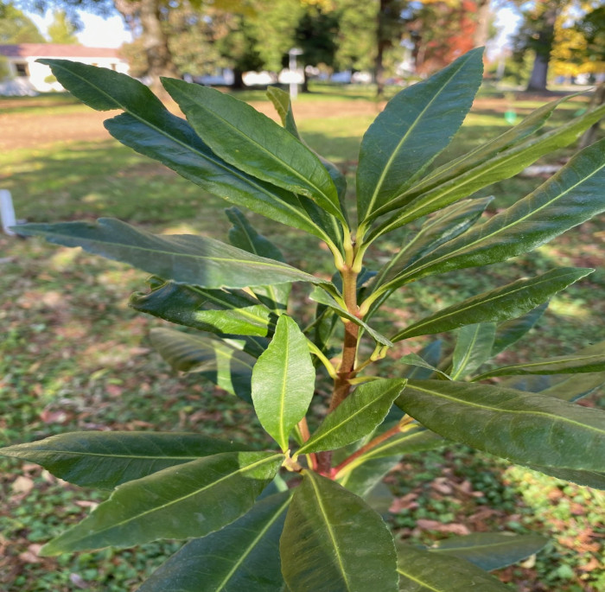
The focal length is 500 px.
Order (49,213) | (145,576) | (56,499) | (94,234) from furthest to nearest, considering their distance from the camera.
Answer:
1. (49,213)
2. (56,499)
3. (145,576)
4. (94,234)

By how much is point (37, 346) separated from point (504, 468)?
3421 mm

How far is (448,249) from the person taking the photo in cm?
88

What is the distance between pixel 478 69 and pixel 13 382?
357 cm

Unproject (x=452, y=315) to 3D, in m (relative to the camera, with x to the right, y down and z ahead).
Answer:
(0.26, 0.03, 0.87)

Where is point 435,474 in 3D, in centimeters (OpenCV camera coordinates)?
(72, 97, 271)

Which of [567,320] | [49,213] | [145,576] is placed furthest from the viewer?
[49,213]

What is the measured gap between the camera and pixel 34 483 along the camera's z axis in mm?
2627

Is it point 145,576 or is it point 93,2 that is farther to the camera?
point 93,2

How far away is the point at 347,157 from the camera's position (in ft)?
36.7

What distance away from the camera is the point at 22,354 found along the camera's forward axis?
3.77 meters

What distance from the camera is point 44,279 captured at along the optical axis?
5.08 m

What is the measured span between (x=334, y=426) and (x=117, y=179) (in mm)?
9935

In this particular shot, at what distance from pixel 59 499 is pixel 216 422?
95 cm

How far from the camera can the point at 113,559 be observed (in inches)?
86.6

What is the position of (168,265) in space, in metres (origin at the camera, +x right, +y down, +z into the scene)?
(-0.15, -0.03, 0.57)

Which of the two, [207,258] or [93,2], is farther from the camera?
[93,2]

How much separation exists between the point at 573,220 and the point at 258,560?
2.48ft

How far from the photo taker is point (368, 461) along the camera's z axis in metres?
1.47

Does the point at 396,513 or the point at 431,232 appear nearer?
the point at 431,232

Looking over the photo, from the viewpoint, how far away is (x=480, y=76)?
92 centimetres

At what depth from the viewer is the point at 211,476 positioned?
2.48 feet

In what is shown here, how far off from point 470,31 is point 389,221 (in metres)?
41.5
